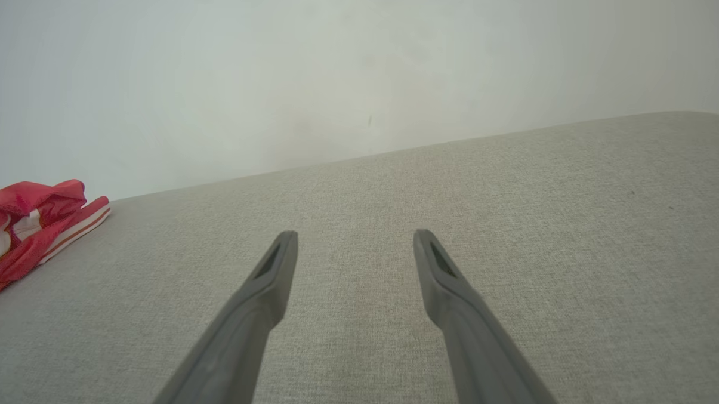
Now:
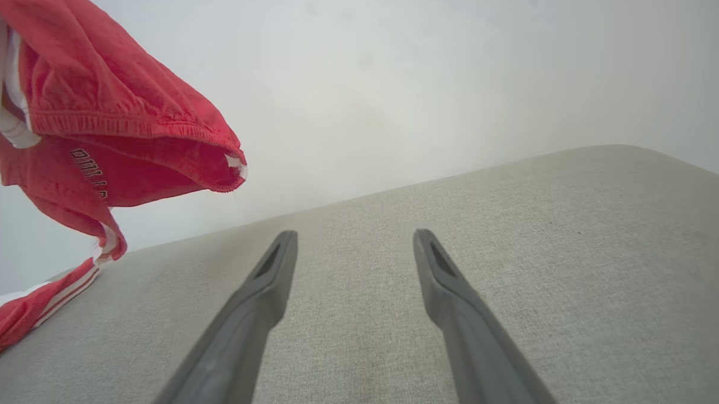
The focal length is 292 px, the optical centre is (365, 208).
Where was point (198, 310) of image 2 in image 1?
[205, 260]
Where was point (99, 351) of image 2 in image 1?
[98, 294]
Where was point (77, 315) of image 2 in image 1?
[82, 254]
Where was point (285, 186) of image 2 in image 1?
[307, 136]
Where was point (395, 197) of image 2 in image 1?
[433, 152]
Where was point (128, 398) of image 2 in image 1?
[121, 351]
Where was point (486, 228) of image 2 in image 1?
[550, 193]
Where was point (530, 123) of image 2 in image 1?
[596, 80]
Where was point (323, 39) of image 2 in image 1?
out of view
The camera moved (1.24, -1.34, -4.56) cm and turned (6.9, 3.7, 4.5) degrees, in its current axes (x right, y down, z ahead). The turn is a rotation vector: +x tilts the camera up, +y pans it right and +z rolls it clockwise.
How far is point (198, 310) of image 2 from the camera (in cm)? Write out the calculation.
Match in image 1: (205, 260)
Lens distortion: small
Without the rotation = (205, 260) rotated by (-6.9, -3.7, -4.5) degrees = (180, 314)
Disparity in x = 180 - 198 = -18 px
Pixels from centre = 180 - 365 = -185 px
Depth = (focal length * move right - pixels from centre * move ahead) / disparity = (292 * 1.24 - (-185) * (-4.56)) / (-18) = (362.08 - 843.6) / (-18) = -481.52 / (-18) = 26.8 cm
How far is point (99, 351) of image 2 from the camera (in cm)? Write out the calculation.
Match in image 1: (98, 294)
Lens distortion: too large to triangulate
Depth: about 25.9 cm
